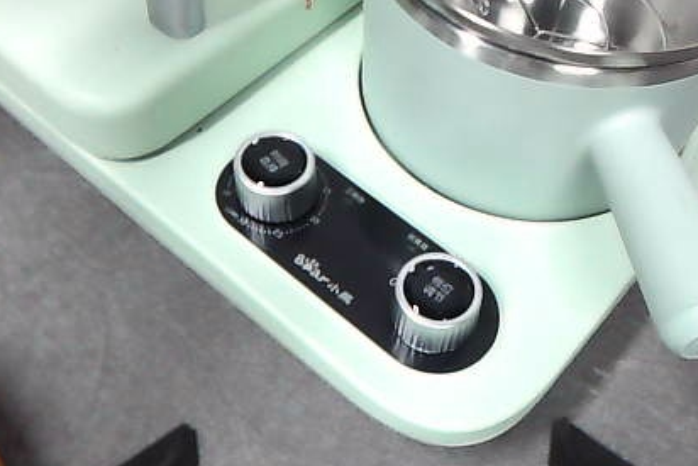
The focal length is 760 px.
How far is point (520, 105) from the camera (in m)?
0.27
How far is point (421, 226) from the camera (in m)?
0.32
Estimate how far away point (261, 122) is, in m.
0.35
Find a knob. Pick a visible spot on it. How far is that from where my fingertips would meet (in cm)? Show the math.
Where the fingertips would meet: at (378, 448), depth ≈ 12.3 cm
Knob: at (439, 292), depth ≈ 28.3 cm
Forward = object depth - fingertip depth = 28.3 - 12.3 = 16.0 cm
Right of the fingertips ≈ 2.4 cm
Down from the fingertips ≈ -2.0 cm
Distance = sqrt(forward^2 + right^2 + down^2) = sqrt(16.0^2 + 2.4^2 + (-2.0)^2) = 16.3 cm
